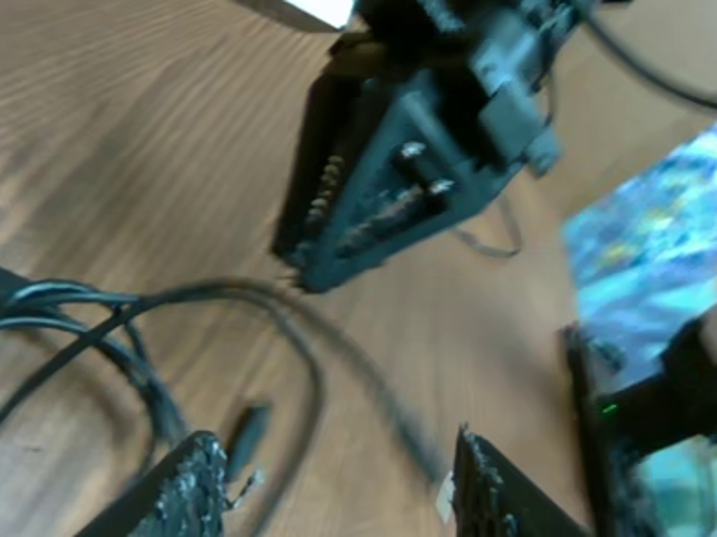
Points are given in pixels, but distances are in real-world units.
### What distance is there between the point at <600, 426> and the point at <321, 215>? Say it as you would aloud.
Forty-four centimetres

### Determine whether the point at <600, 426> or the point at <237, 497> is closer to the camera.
The point at <237, 497>

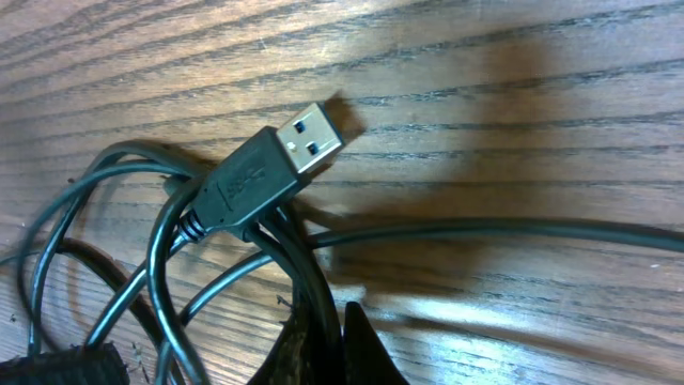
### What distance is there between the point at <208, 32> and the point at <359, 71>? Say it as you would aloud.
Five centimetres

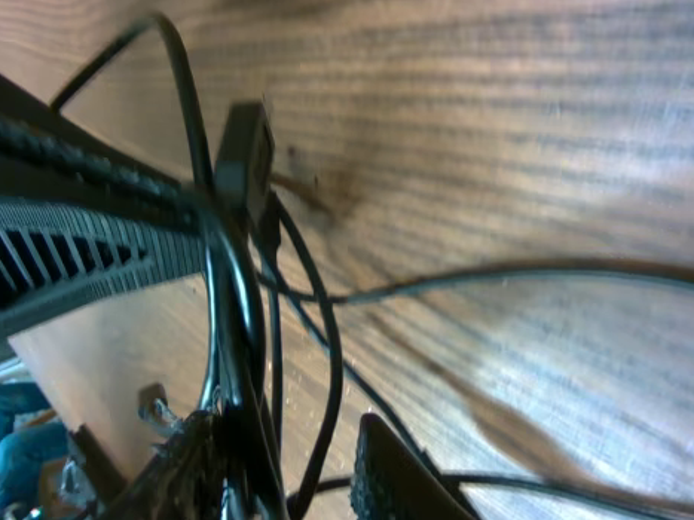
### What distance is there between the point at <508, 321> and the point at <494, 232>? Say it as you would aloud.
Three centimetres

